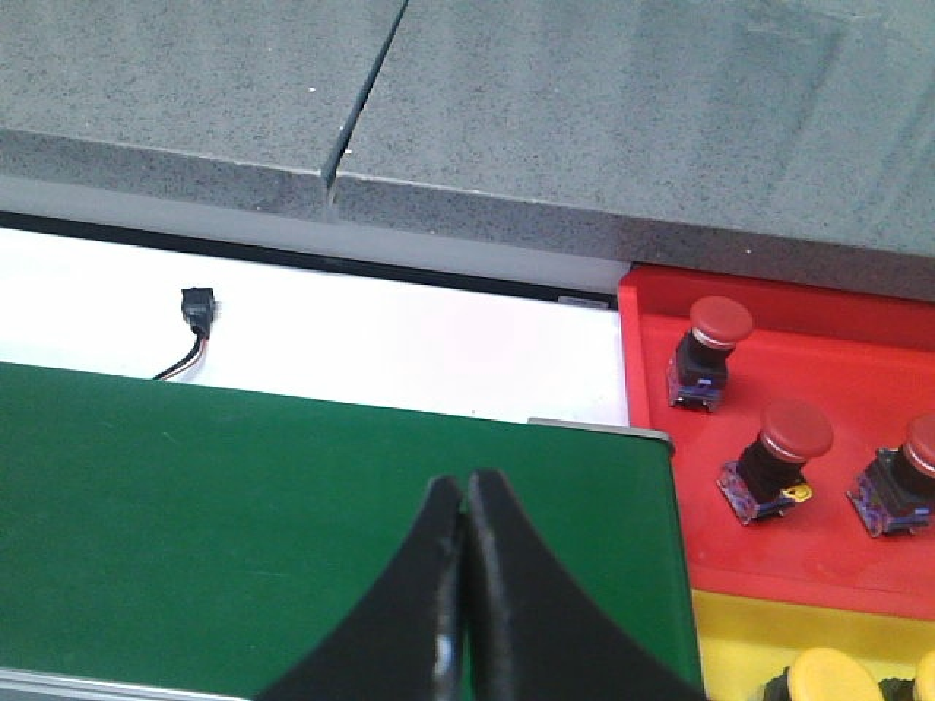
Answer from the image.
### Should someone behind the camera, looking the same way, grab the yellow button at (823,672) with their left or right hand to avoid reaching across their body?
A: right
B: left
A

### If the round red-capped push button at (796,431) were shoved to the right across the picture, would it head toward the middle or the edge?
A: the middle
B: the edge
B

